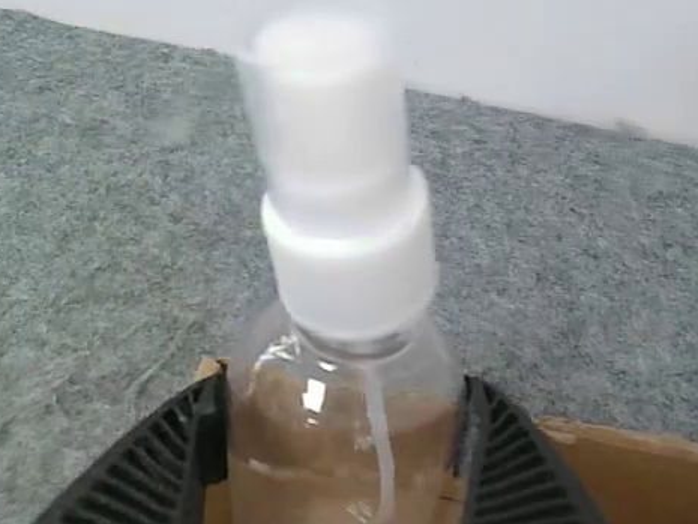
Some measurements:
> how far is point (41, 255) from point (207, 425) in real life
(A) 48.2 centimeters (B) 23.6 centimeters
B
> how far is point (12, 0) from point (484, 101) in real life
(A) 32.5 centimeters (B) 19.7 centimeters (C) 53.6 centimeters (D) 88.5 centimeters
A
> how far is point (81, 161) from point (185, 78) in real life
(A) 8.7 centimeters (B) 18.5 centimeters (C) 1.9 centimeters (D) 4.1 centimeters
A
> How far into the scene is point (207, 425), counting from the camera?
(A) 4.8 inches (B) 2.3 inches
A
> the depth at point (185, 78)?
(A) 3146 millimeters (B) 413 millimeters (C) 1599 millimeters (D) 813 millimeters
B
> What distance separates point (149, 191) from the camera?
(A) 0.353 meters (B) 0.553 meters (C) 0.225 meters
A
